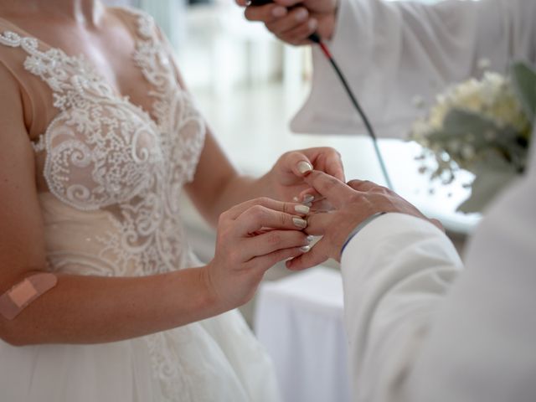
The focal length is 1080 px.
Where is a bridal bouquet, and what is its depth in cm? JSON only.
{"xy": [481, 133], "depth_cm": 134.9}
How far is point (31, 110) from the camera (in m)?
1.646
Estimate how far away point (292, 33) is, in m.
1.910
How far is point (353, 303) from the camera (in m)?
1.237
